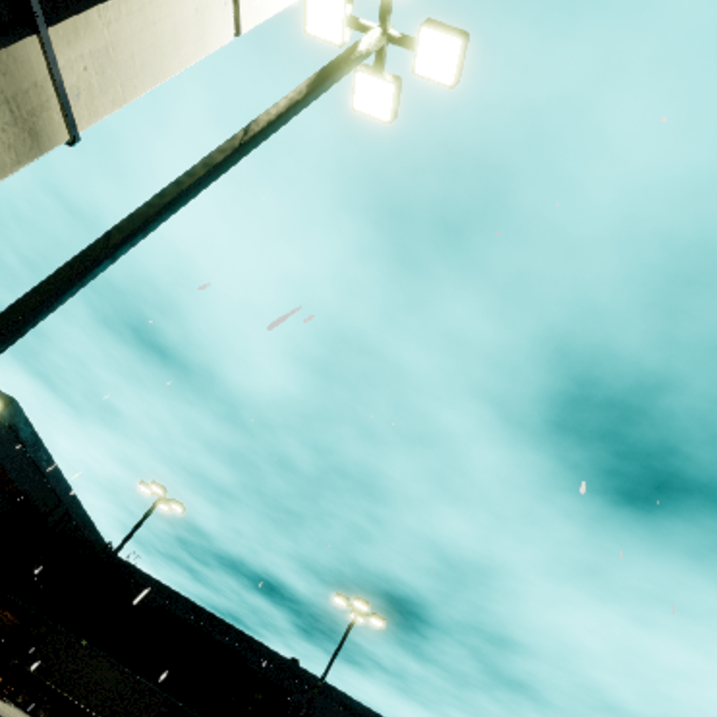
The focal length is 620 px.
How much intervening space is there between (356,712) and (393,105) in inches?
1839

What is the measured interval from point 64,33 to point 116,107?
86cm

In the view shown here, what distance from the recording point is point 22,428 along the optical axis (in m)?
35.5

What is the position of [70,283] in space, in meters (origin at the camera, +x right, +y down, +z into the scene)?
(-2.41, -0.63, 5.34)

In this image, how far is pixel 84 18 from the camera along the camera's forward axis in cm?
531

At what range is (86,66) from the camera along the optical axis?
18.1ft

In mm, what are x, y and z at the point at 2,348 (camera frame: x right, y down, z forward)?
(-2776, -67, 4989)

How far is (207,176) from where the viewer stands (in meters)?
6.43

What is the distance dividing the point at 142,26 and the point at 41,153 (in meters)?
1.54

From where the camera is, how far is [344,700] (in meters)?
45.6

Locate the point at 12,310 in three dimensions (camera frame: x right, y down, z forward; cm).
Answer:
(-274, -38, 506)

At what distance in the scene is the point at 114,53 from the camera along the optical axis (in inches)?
226

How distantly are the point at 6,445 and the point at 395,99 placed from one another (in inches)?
1341

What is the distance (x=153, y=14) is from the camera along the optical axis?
5.95m

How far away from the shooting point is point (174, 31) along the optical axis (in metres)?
6.28

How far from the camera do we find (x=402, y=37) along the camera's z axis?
8.67 m
